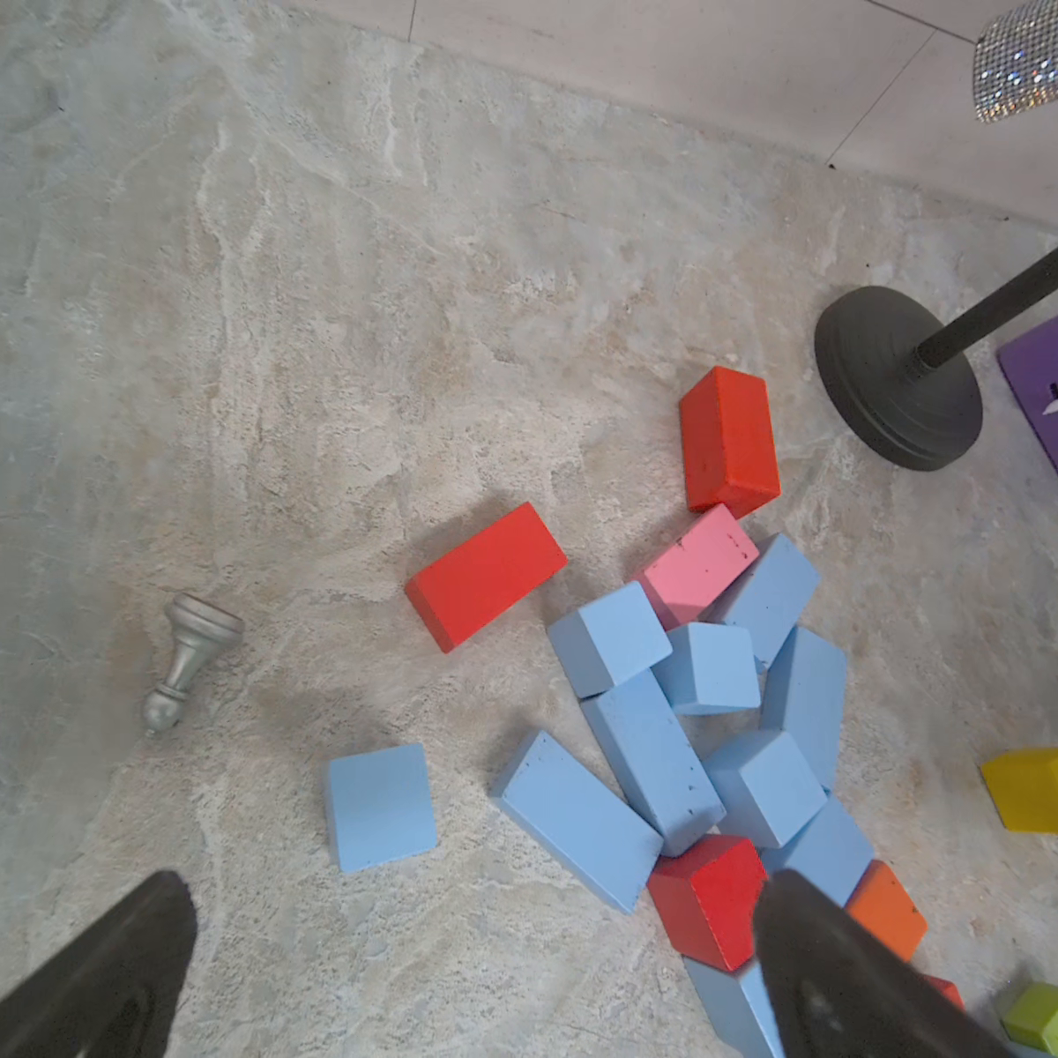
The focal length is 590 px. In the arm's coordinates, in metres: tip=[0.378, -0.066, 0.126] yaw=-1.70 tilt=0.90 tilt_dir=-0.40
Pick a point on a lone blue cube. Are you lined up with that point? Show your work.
Lone blue cube: at (380, 807)
Going straight down, the gripper lands at: (387, 855)
Error right in the picture ≈ -0.003 m
Error up in the picture ≈ 0.012 m
Picture right, in the arm's axes = (cos(yaw), sin(yaw)) = (cos(-1.70), sin(-1.70)) = (-0.129, -0.992)
Picture up, in the arm's axes = (-sin(yaw), cos(yaw)) = (0.992, -0.129)
Move = error right × picture right + error up × picture up = -0.003 × (-0.129, -0.992) + 0.012 × (0.992, -0.129) = (0.012, 0.001) m
Target = tip + move = (0.378, -0.066) + (0.012, 0.001) = (0.390, -0.065) m
Length of the move = √(0.012² + 0.001²) = 0.012 m
Lined up (within 0.02 m)? 0.012 < 0.02, so yes
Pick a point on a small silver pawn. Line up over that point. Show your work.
Small silver pawn: at (189, 671)
Going straight down, the gripper lands at: (387, 855)
Error right in the picture ≈ -0.061 m
Error up in the picture ≈ 0.049 m
Picture right, in the arm's axes = (cos(yaw), sin(yaw)) = (cos(-1.70), sin(-1.70)) = (-0.129, -0.992)
Picture up, in the arm's axes = (-sin(yaw), cos(yaw)) = (0.992, -0.129)
Move = error right × picture right + error up × picture up = -0.061 × (-0.129, -0.992) + 0.049 × (0.992, -0.129) = (0.056, 0.054) m
Target = tip + move = (0.378, -0.066) + (0.056, 0.054) = (0.434, -0.012) m
Length of the move = √(0.056² + 0.054²) = 0.078 m
Lined up before moving (within 0.02 m)? 0.078 ≥ 0.02, so no
